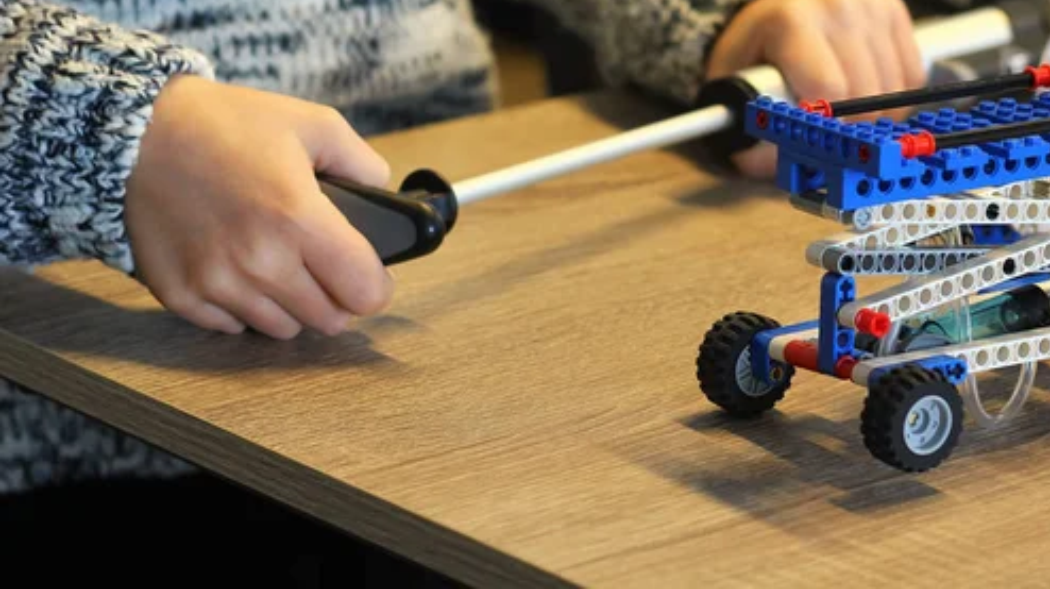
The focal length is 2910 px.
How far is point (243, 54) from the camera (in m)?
1.264
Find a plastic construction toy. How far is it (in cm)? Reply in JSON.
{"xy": [974, 254], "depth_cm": 88.3}
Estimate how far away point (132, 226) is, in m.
0.995
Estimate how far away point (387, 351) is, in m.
0.971
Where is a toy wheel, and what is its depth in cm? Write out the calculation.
Location: (912, 417)
Endpoints: (895, 466), (927, 371)
Apparent size = √((927 − 895)² + (466 − 371)²) = 100 px
Actual size ≈ 2.9 cm
Distance from the camera = focal length × actual size ÷ apparent size = 2910 × 2.9 ÷ 100 = 84.4 cm
